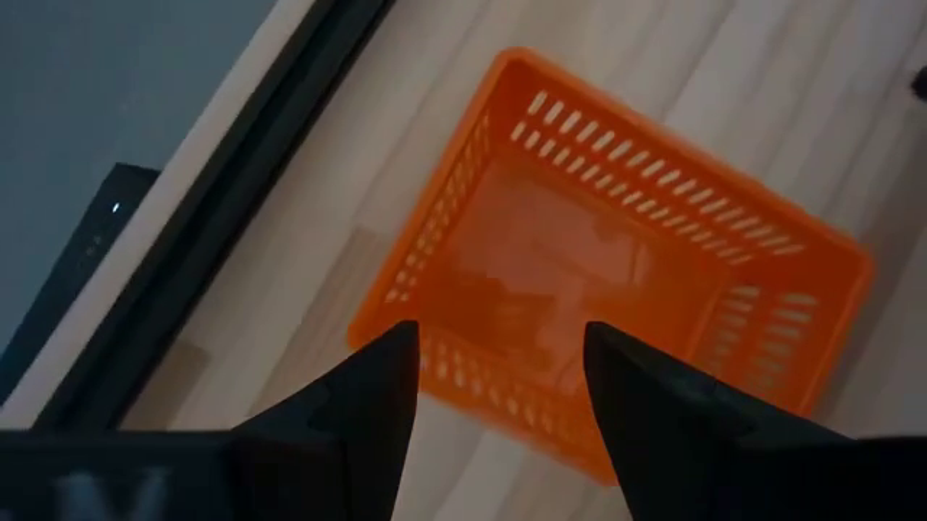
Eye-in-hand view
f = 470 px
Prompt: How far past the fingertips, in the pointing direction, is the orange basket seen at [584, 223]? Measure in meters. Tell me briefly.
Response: The orange basket: 0.103 m.

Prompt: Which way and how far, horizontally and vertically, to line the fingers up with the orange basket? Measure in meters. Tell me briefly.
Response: 0.041 m right and 0.002 m up in the tool frame.

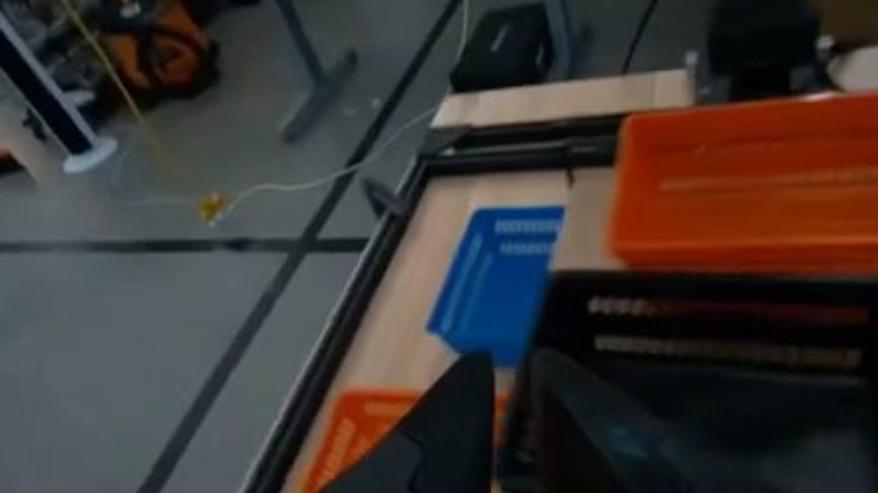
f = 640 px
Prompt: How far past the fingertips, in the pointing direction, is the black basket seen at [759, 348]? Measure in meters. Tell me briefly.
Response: The black basket seen at [759, 348]: 0.169 m.

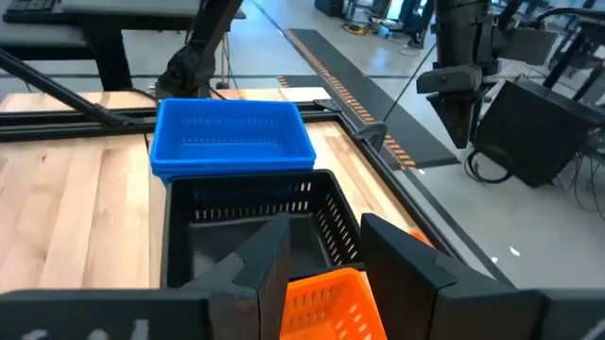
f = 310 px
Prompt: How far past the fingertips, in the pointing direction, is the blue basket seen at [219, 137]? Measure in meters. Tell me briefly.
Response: The blue basket seen at [219, 137]: 0.284 m.

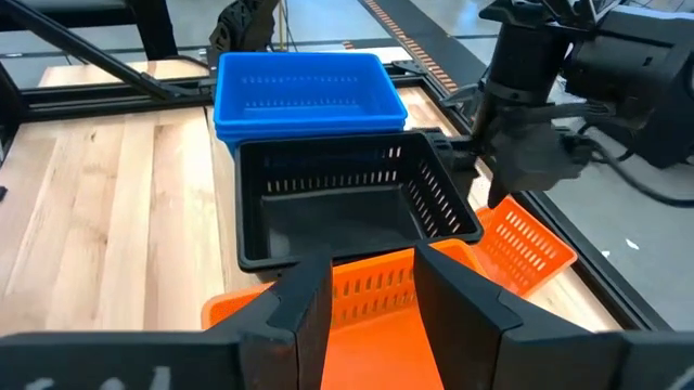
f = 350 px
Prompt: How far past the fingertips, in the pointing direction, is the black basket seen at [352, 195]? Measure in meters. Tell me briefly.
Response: The black basket seen at [352, 195]: 0.207 m.

